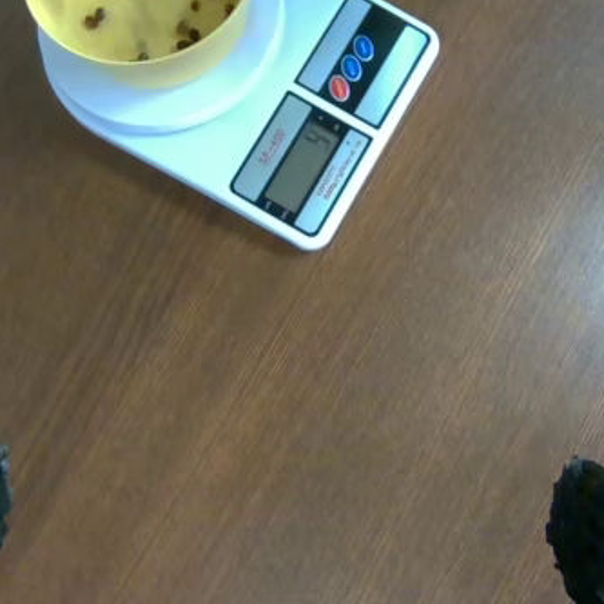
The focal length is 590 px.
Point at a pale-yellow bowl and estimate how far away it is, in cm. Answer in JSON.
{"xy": [146, 6], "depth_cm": 32.8}
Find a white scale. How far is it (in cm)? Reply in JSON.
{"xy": [271, 133], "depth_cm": 33.2}
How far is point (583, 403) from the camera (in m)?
0.313
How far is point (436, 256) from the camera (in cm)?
33.4
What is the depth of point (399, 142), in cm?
34.9
